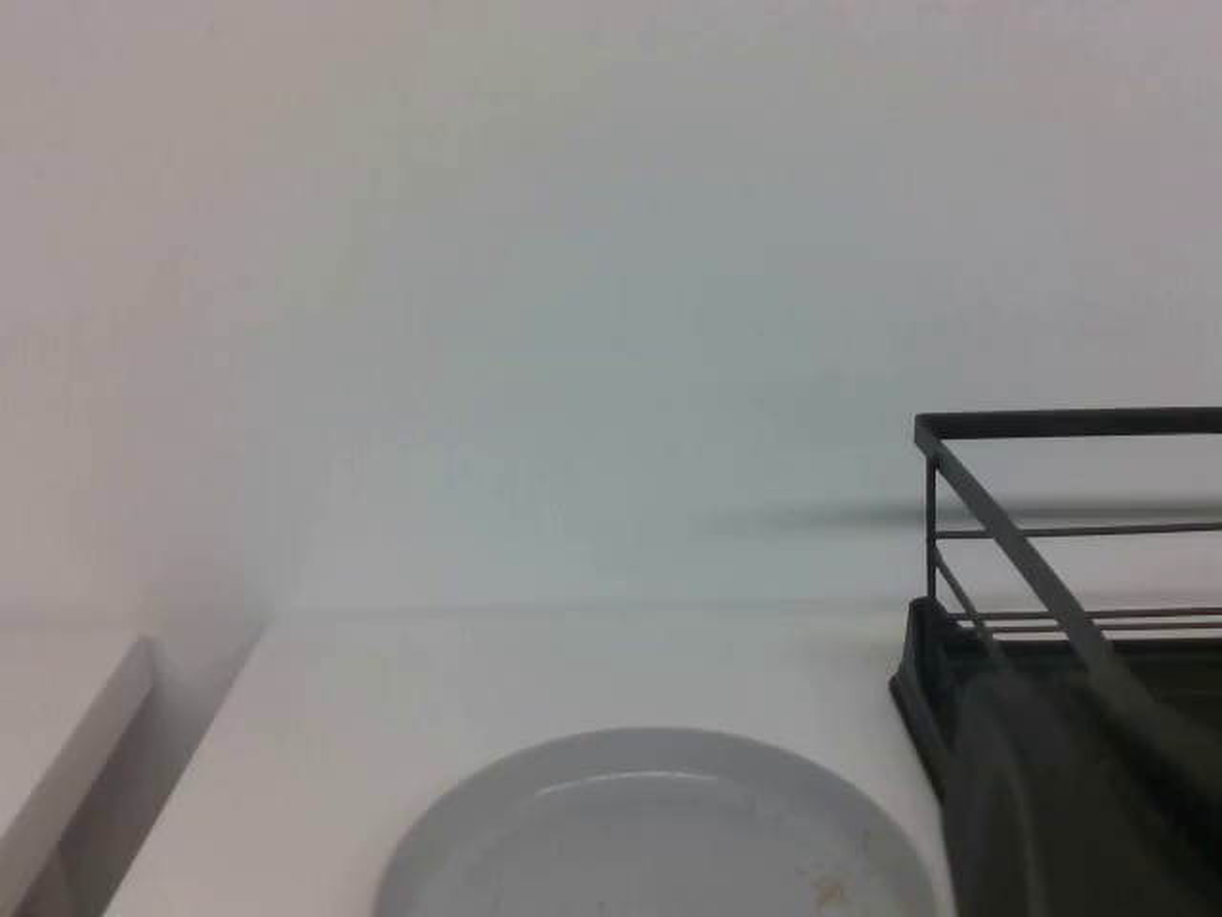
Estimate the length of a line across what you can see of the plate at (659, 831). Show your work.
Physical span ≈ 18.2 cm
Edge pixels: (417, 822), (894, 822)
Apparent span = 894 - 417 = 477 px
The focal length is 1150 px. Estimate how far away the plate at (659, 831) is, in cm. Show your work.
Distance from the camera = focal length · physical span / apparent span = 1150 · 18.2 / 477 = 43.9 cm
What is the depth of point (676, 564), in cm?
60.3
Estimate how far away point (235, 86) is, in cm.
52.2
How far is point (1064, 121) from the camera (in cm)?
52.0
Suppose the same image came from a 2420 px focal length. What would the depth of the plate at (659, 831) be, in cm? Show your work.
Distance from the camera = focal length · physical span / apparent span = 2420 · 18.2 / 477 = 92.3 cm
